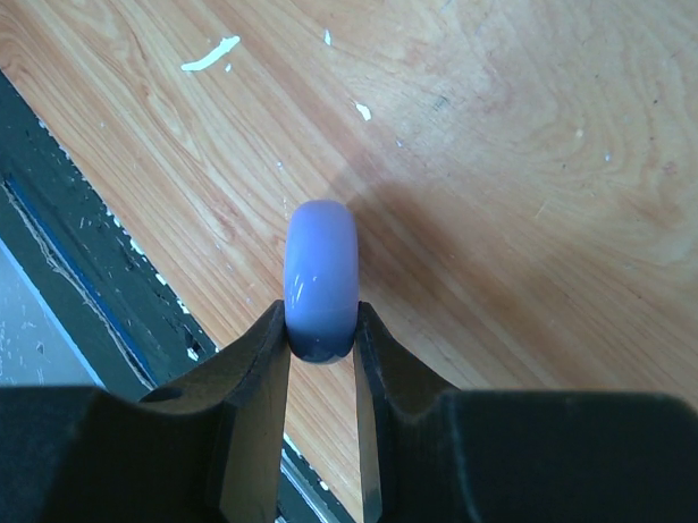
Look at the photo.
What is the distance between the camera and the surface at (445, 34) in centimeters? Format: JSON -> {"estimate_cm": 12.0}
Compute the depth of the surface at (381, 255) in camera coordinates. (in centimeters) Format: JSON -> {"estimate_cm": 15.1}
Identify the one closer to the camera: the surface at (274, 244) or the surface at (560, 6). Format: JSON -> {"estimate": "surface at (560, 6)"}
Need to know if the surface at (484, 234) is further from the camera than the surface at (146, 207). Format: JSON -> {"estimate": false}
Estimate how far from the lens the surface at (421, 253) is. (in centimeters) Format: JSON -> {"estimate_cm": 14.3}
